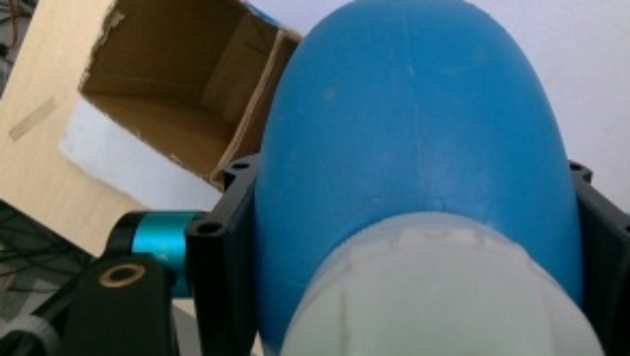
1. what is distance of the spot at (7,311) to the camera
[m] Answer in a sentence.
In camera coordinates, the spot at (7,311) has a depth of 1.346 meters.
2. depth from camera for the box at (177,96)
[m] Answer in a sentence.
Relative to the camera, the box at (177,96) sits at a depth of 0.401 meters.
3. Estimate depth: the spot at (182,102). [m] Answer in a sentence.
In this image, the depth of the spot at (182,102) is roughly 0.407 meters.
